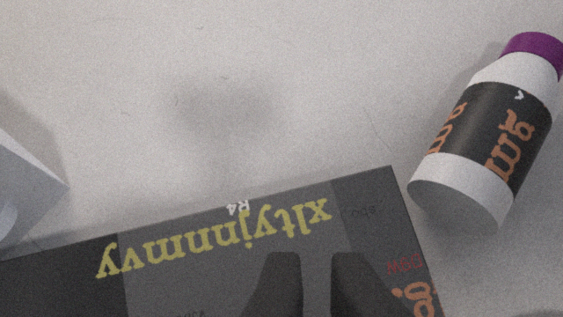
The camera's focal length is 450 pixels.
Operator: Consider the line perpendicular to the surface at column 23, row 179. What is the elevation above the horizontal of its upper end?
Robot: ~0 degrees
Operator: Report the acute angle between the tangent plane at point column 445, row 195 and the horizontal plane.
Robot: ~90 degrees
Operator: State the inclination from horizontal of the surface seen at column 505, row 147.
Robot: ~9 degrees
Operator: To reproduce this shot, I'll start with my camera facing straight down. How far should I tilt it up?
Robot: ~19 degrees
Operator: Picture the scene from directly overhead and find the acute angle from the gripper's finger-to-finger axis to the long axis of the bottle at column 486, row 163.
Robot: ~56 degrees
